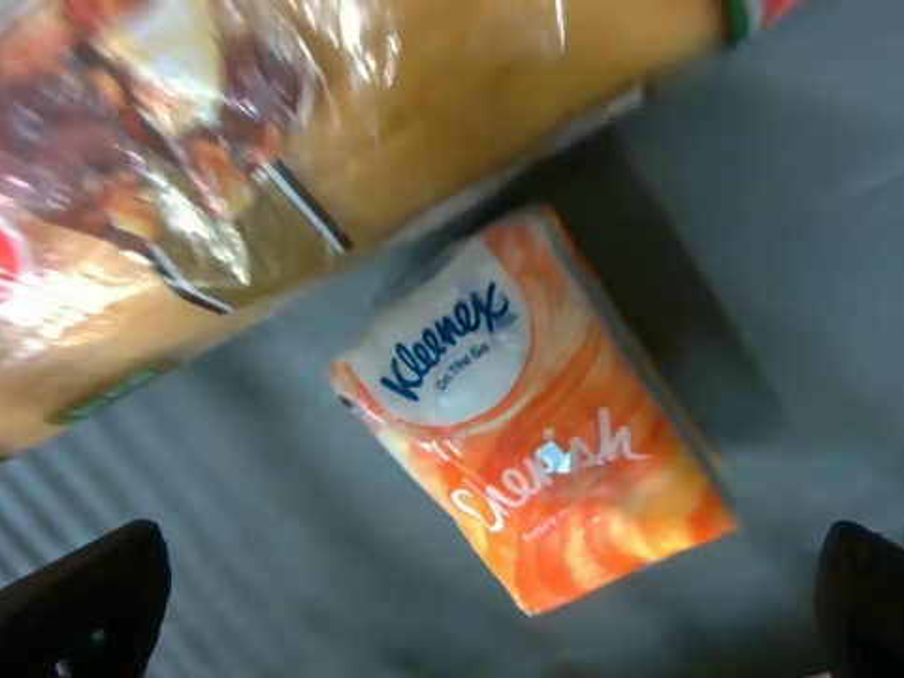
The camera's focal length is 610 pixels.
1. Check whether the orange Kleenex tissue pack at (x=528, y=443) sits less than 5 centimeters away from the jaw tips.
Yes.
